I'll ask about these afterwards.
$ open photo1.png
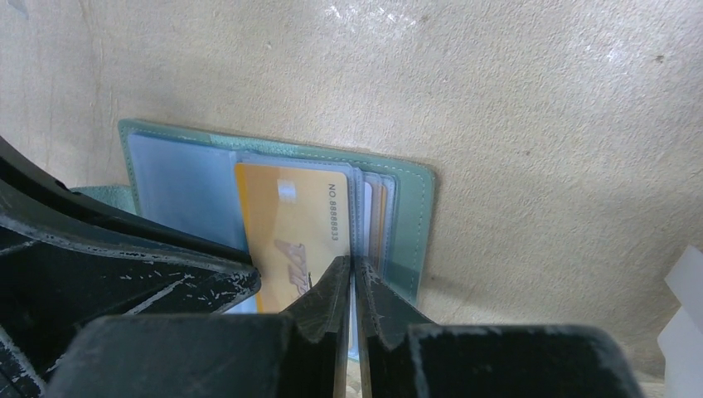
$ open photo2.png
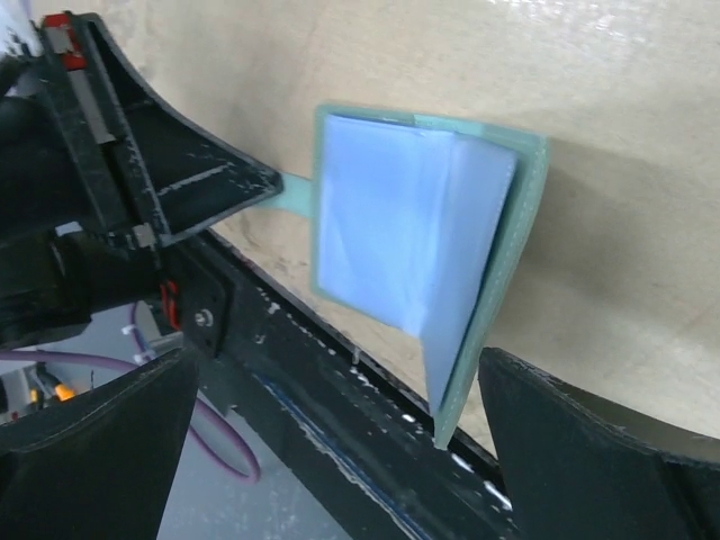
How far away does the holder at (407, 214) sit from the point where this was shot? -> 22.2 cm.
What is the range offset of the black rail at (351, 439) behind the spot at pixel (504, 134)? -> Around 10.0 cm, I think.
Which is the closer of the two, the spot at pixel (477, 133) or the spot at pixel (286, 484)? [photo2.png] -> The spot at pixel (477, 133), I think.
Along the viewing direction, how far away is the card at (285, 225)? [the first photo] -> The card at (285, 225) sits about 16.0 cm away.
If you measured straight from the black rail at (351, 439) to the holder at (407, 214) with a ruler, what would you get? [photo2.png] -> They're about 14.7 cm apart.
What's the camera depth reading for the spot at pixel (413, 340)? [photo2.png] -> About 24.7 cm.
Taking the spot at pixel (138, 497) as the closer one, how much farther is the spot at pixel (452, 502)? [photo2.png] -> By about 14.8 cm.
